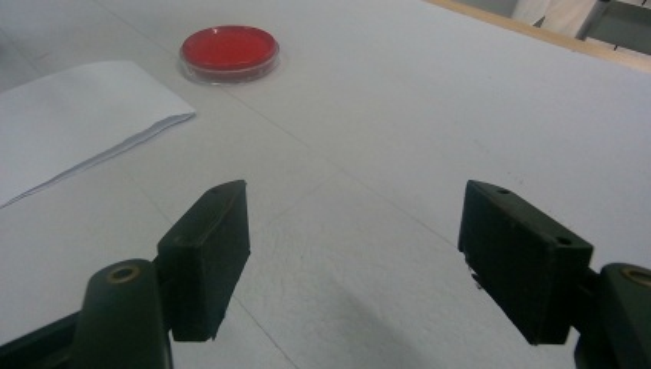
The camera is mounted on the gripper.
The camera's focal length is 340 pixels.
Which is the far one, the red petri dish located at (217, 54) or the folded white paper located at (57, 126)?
The red petri dish, I'd say.
